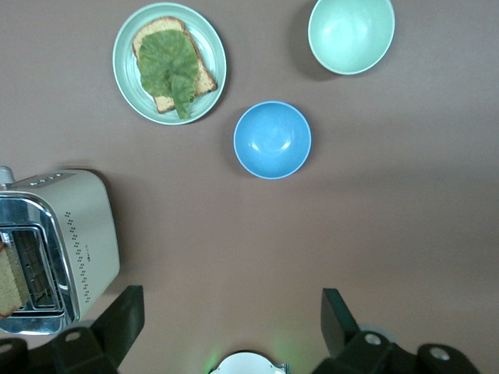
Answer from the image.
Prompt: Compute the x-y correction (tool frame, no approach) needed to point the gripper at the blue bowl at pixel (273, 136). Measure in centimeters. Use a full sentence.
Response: You point straight at the blue bowl at pixel (273, 136) after moving 4.9 cm right and 12.6 cm up.

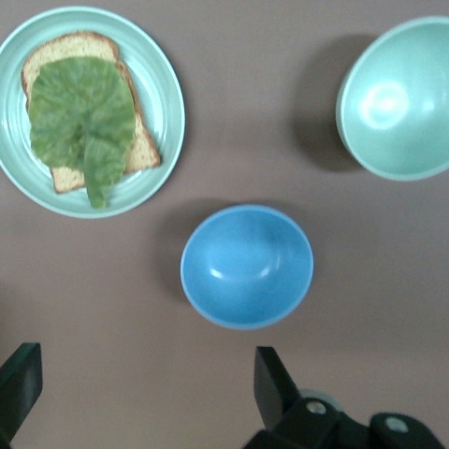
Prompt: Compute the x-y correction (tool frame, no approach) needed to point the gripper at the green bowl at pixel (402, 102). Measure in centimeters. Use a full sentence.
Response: You point straight at the green bowl at pixel (402, 102) after moving 24.1 cm right and 17.0 cm up.

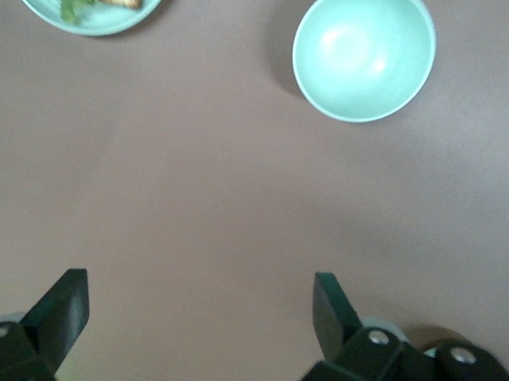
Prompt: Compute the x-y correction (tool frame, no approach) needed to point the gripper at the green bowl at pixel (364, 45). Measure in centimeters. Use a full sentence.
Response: You point straight at the green bowl at pixel (364, 45) after moving 15.9 cm right and 15.0 cm up.

